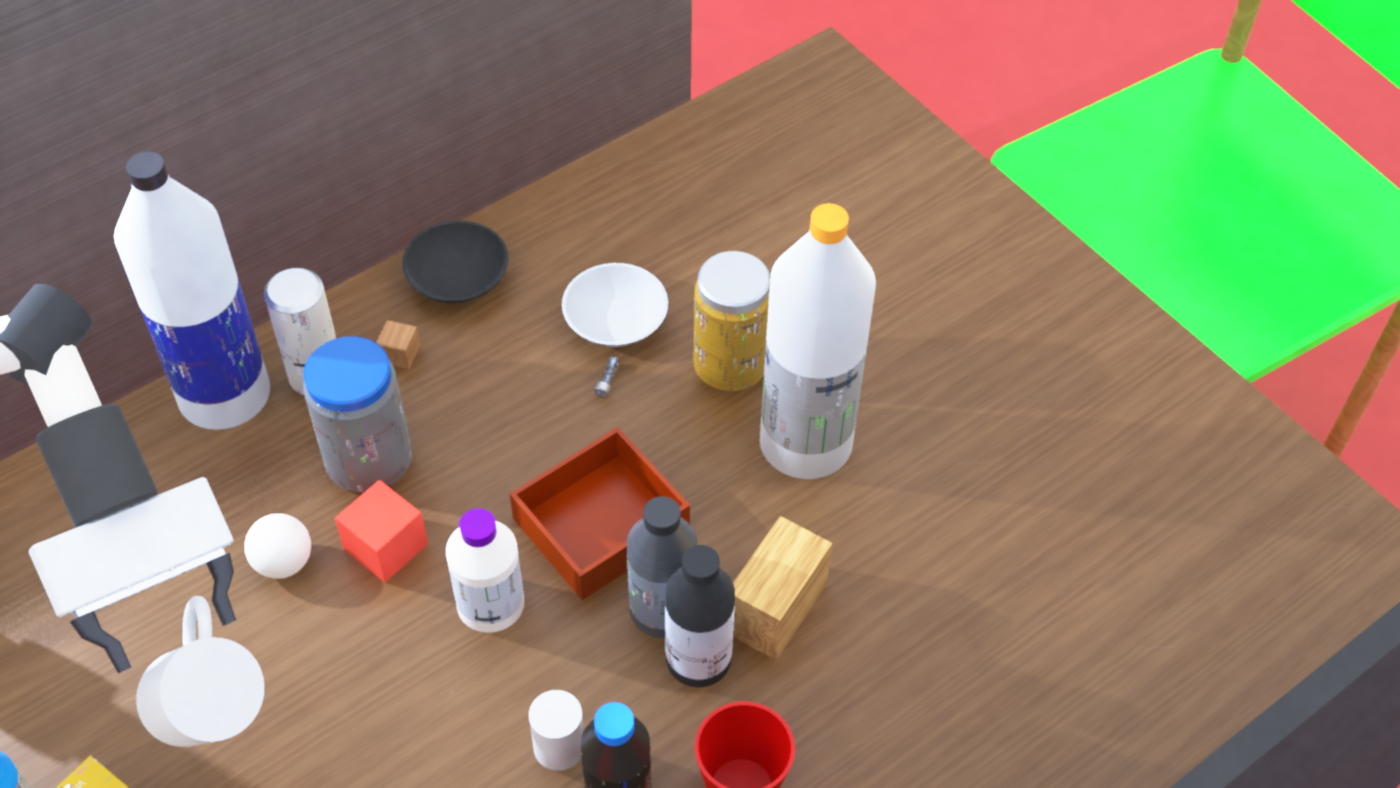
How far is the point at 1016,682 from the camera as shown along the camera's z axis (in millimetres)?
1500

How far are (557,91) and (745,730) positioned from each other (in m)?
1.05

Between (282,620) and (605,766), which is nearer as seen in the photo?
(605,766)

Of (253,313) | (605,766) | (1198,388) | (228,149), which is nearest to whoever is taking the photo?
(605,766)

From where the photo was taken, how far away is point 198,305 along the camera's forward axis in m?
1.51

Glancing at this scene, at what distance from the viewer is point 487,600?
58.19 inches

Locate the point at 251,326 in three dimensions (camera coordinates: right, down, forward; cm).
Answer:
(-41.2, -6.2, 160.4)

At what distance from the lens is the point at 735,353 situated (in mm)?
1628

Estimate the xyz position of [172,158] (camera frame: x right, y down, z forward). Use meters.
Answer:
(-0.570, -0.254, 1.885)

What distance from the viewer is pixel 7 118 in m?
1.72

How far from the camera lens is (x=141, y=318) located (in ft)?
6.62

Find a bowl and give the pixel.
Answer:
(455,261)

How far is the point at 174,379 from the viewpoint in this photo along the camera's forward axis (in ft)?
5.24

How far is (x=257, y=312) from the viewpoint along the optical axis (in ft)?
7.00

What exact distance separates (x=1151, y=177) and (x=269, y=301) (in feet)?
3.76

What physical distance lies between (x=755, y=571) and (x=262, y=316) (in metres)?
0.92

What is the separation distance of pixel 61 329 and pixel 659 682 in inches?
22.26

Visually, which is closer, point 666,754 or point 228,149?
point 666,754
